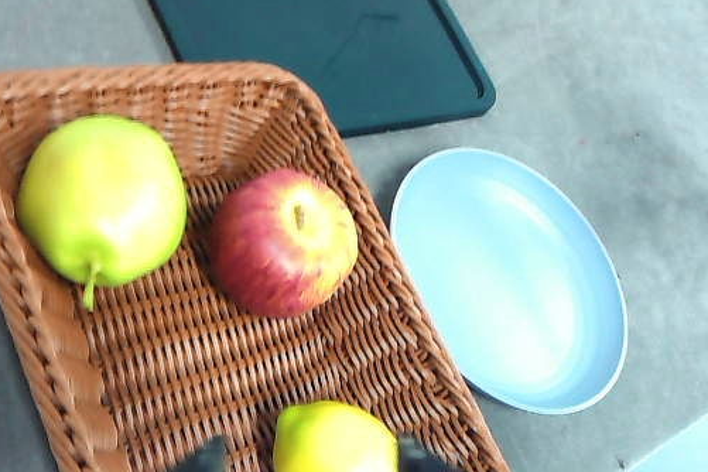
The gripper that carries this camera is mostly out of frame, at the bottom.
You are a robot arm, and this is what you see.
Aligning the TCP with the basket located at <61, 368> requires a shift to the left.
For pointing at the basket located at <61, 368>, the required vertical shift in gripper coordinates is down.
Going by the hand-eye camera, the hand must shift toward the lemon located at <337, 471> down.
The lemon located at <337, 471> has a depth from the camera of 11.2 inches.
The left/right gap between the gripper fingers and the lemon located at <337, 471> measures 0.4 inches to the right.
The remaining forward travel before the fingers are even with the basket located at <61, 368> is 4.7 inches.
